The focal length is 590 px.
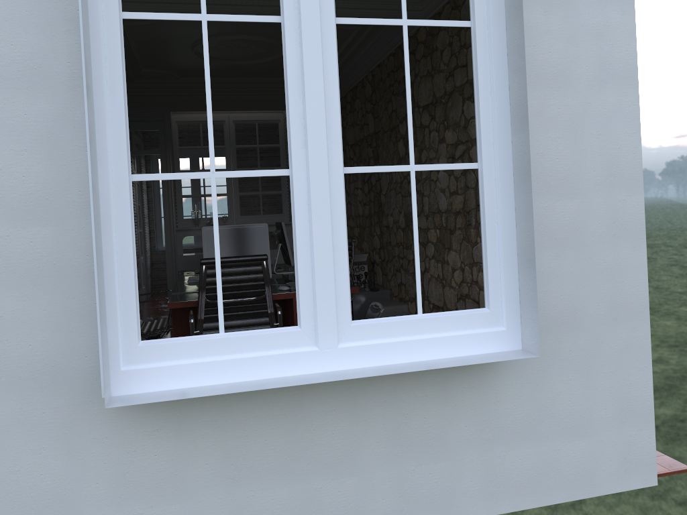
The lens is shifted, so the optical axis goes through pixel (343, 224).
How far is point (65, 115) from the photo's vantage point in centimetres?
205

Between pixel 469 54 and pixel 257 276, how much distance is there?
2.08 meters

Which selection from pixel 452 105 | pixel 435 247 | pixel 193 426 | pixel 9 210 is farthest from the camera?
pixel 435 247

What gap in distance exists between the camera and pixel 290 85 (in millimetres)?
2107

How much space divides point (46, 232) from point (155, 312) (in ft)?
22.7

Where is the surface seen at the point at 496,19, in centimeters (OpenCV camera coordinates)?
(59, -79, 228)

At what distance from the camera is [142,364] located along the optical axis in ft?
6.53

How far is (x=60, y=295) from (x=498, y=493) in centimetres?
186

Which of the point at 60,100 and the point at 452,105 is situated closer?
the point at 60,100

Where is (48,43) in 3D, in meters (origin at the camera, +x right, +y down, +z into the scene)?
(-1.01, -0.62, 2.03)

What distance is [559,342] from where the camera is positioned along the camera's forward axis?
2.49 meters

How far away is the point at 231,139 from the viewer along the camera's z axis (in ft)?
25.9

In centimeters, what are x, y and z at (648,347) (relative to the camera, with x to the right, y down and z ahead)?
(133, 54, 259)

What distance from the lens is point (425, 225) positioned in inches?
201

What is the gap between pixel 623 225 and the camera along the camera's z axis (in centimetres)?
256

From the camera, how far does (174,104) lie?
24.3ft

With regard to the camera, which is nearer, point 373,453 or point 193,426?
point 193,426

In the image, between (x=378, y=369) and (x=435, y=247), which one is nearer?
(x=378, y=369)

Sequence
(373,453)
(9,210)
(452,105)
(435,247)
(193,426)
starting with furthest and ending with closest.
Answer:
(435,247) → (452,105) → (373,453) → (193,426) → (9,210)

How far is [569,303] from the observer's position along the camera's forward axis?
8.21 ft

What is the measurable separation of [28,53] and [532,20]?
192 centimetres

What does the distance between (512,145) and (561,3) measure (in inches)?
27.9

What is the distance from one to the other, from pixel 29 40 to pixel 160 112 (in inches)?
218
